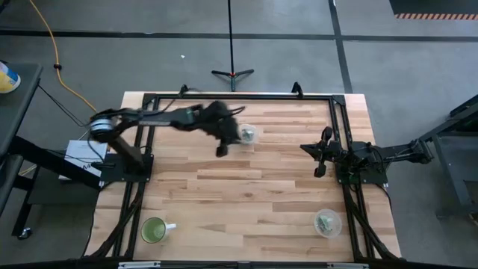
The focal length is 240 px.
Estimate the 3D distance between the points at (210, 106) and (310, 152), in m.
0.409
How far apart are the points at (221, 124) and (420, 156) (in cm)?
75.0
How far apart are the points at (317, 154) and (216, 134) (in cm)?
37.3
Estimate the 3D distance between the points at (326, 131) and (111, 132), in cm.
71.5
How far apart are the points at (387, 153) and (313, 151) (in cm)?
26.4
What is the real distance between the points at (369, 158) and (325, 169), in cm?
15.6
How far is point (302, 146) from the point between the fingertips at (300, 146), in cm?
0.9
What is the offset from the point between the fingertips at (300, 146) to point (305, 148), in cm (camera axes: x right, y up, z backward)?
1.4, -0.8, 1.2
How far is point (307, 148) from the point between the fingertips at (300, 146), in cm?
2.7
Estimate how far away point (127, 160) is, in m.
0.887
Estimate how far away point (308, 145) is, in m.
0.890
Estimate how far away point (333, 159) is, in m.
0.811
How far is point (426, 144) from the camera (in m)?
0.915
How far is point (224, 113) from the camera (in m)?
0.791
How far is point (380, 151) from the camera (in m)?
0.861
